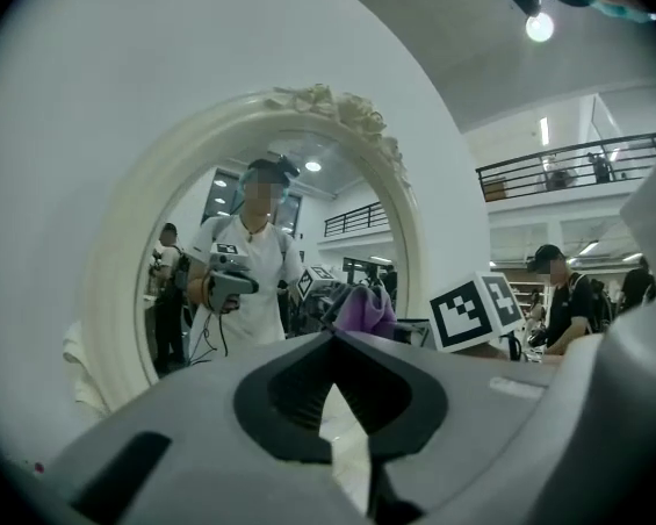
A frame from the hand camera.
How far away from the viewer does the point at (383, 357) sit? (in inches) Answer in JSON. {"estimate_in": 3.0}
Quick one: depth of the point at (396, 142)? (in inches) Answer in JSON. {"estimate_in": 10.9}
What's the distance to the point at (208, 366) from the camera position? (in inches) Answer in JSON. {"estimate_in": 2.6}
distance from camera to the point at (353, 116)? (in inches) Answer in JSON. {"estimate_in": 9.1}
Please give distance of the point at (353, 116) from the point at (383, 357). (in inches) Answer in JSON. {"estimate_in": 12.8}
